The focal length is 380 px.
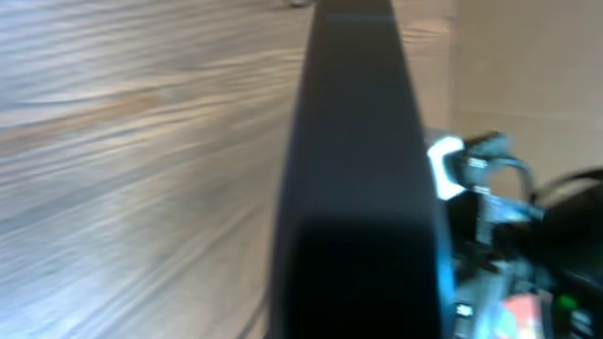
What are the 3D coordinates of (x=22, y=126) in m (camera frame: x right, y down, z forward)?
(-0.187, -0.029, 0.268)

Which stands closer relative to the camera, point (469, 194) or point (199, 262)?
point (469, 194)

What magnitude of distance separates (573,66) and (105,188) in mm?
855

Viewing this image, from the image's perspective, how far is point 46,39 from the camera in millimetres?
267

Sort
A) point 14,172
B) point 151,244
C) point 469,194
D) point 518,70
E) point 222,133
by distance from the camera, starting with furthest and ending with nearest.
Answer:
point 518,70 > point 222,133 > point 151,244 > point 14,172 > point 469,194

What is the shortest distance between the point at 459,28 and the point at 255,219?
2.268ft

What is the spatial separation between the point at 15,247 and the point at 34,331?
0.226 feet

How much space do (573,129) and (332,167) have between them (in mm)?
927

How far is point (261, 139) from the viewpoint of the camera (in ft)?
1.443

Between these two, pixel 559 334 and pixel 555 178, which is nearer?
pixel 559 334

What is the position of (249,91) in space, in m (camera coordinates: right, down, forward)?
(-0.055, -0.084, 0.414)

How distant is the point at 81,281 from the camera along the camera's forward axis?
0.317m

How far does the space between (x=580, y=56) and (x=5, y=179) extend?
914 millimetres

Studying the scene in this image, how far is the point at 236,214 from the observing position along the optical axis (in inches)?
17.02

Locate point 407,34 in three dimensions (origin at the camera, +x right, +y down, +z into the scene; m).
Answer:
(0.192, -0.245, 0.672)

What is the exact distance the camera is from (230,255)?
43.8 centimetres

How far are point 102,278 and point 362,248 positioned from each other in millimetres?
342

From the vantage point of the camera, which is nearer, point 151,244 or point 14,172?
point 14,172

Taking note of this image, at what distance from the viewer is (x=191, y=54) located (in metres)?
0.352

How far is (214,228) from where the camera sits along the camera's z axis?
1.352 ft

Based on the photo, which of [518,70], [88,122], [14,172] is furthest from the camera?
[518,70]

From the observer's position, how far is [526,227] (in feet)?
0.876

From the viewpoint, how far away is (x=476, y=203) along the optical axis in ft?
0.799
